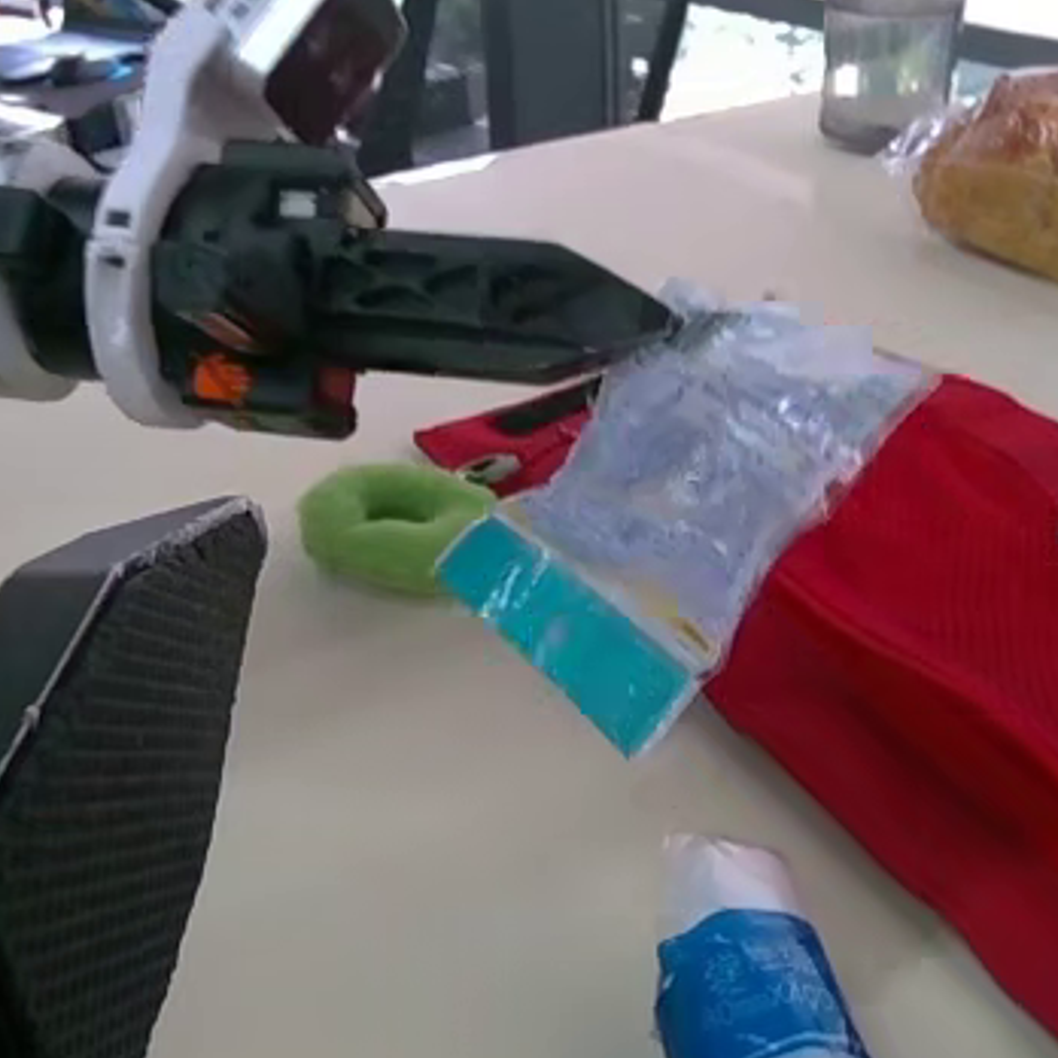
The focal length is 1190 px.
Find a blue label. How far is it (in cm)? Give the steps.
Position in the image: (752, 995)
Edges: (664, 1039), (836, 990)
Size in pixels = √((836 − 664)² + (1039 − 990)²) = 179 px
True size ≈ 3.4 cm
Depth = focal length × true size ÷ size in pixels = 1190 × 3.4 ÷ 179 = 22.6 cm
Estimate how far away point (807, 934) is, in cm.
23.7
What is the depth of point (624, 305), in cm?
25.2
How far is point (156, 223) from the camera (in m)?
0.260
